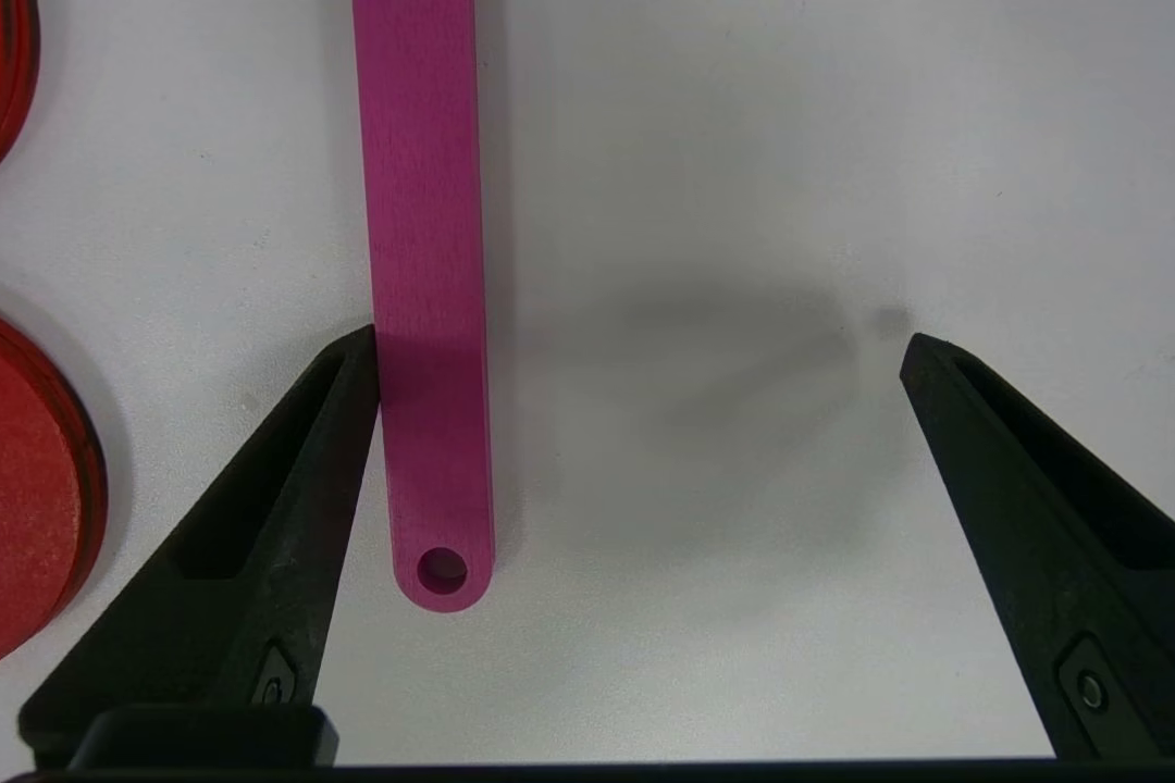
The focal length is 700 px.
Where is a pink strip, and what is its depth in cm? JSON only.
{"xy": [415, 34], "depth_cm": 10.1}
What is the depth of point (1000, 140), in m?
0.112
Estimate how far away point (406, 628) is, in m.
0.126
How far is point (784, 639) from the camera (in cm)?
13.2
